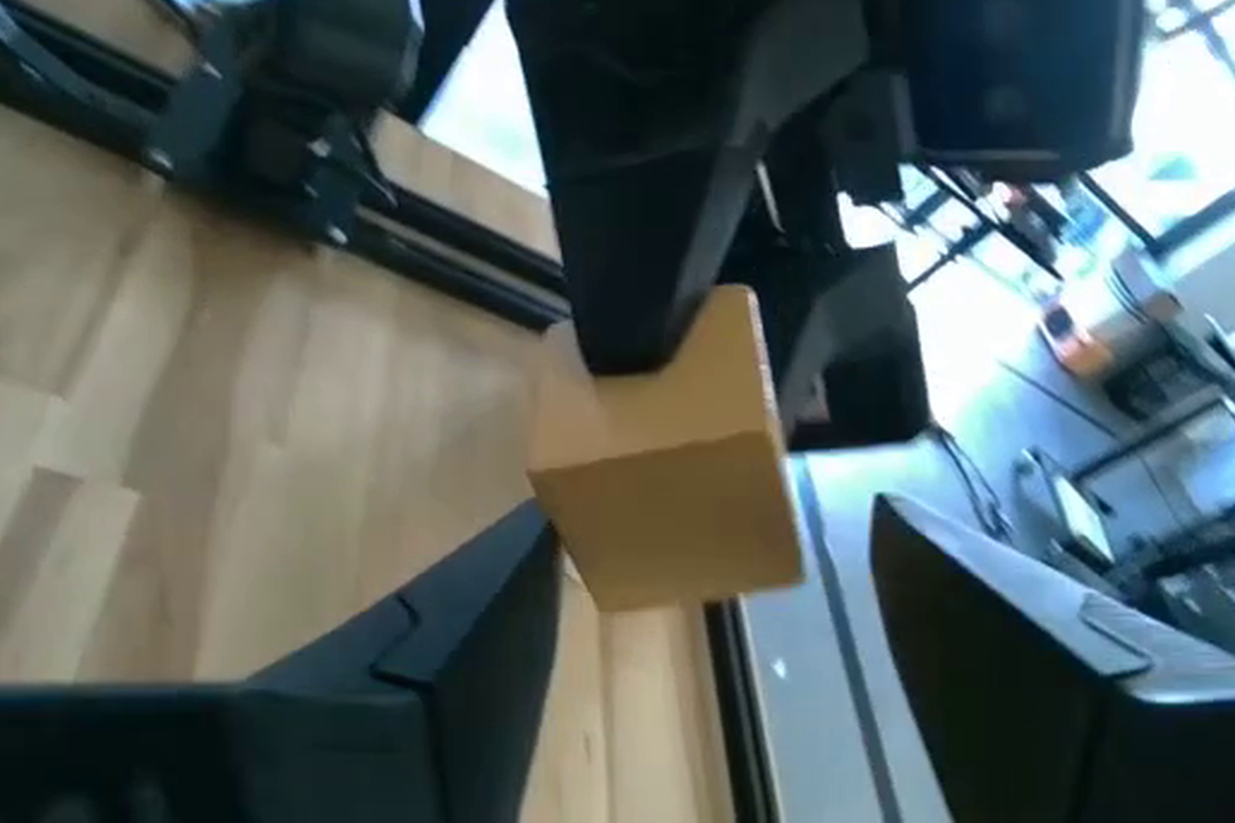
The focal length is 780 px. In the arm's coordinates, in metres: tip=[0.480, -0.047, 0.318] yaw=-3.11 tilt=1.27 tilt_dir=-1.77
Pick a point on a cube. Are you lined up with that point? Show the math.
Cube: at (675, 459)
Spot straight below the gripper: (728, 523)
Gap right in the image ≈ -0.016 m
Gap up in the image ≈ -0.003 m
Image right, in the arm's axes = (cos(yaw), sin(yaw)) = (cos(-3.11), sin(-3.11)) = (-1.000, -0.032)
Image up, in the arm's axes = (-sin(yaw), cos(yaw)) = (0.032, -1.000)
Move = gap right × image right + gap up × image up = -0.016 × (-1.000, -0.032) + (-0.003) × (0.032, -1.000) = (0.016, 0.004) m
Goal = tip + move = (0.480, -0.047) + (0.016, 0.004) = (0.496, -0.043) m
Distance to move = √(0.016² + 0.004²) = 0.016 m
Lined up (within 0.02 m)? 0.016 < 0.02, so yes
